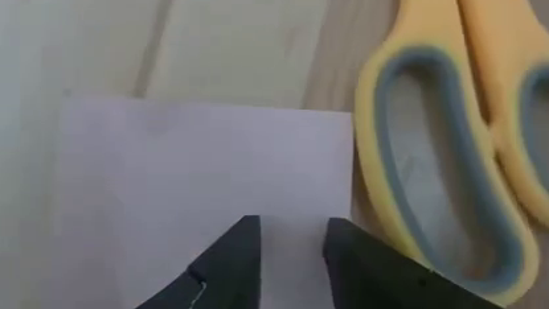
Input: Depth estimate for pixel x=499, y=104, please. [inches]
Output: Looks like 4.6 in.
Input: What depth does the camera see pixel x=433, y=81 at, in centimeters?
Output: It's about 12.5 cm away.
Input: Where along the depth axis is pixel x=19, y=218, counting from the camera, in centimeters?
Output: The depth is 12.3 cm.
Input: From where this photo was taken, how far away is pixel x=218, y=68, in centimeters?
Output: It's roughly 12.7 cm from the lens.
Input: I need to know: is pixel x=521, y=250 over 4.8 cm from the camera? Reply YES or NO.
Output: YES.
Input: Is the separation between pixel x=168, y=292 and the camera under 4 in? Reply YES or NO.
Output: YES.
